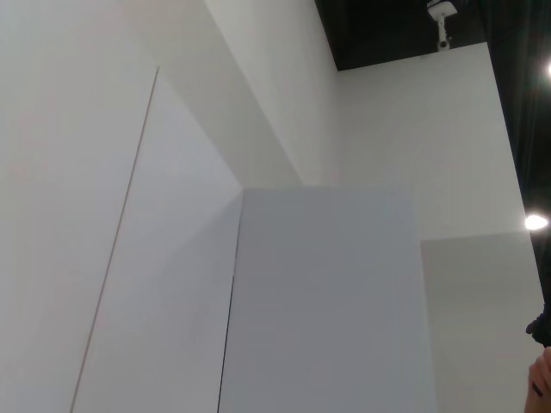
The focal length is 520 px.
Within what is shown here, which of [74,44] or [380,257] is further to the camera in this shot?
[380,257]

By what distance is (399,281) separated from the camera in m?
1.037

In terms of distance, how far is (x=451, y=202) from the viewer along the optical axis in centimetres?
217.3

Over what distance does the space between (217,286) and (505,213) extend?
4.760ft

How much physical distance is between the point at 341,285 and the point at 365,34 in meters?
2.068

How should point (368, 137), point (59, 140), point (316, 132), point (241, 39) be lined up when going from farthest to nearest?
1. point (368, 137)
2. point (316, 132)
3. point (241, 39)
4. point (59, 140)

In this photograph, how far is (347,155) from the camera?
2524mm

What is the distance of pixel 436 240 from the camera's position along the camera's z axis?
210.3 centimetres

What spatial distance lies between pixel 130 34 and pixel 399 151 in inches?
69.56

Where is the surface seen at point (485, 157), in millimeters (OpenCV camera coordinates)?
(913, -216, 2234)

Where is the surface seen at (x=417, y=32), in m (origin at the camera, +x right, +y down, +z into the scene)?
(0.756, -0.909, 2.714)

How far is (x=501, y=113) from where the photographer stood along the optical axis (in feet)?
7.716

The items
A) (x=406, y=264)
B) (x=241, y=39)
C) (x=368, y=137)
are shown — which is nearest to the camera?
(x=406, y=264)

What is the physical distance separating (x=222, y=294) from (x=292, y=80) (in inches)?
41.39

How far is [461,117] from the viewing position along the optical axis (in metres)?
2.399

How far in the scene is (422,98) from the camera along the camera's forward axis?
8.371 ft

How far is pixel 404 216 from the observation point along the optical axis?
1.113 metres

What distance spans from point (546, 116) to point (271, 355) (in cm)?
362.4

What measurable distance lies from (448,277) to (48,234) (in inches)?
66.26

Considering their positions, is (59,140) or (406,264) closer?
(59,140)

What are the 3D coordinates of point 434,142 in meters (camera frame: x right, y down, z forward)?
(0.742, -0.301, 2.376)

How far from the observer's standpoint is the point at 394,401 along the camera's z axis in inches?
36.29
